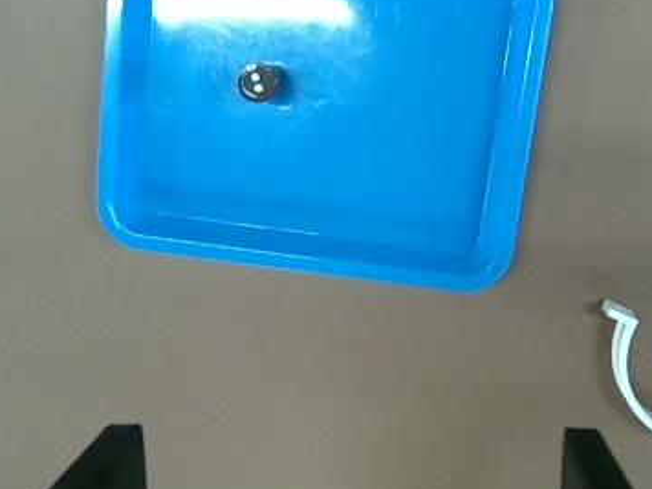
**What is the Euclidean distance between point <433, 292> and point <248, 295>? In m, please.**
approx 0.156m

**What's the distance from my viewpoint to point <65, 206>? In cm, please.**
Approximately 61.2cm.

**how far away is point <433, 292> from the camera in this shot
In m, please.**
Somewhere near 0.595m.

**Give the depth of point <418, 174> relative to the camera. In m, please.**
About 0.572m from the camera.

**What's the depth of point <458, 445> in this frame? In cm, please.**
62.6cm.

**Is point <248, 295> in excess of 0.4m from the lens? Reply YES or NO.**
YES

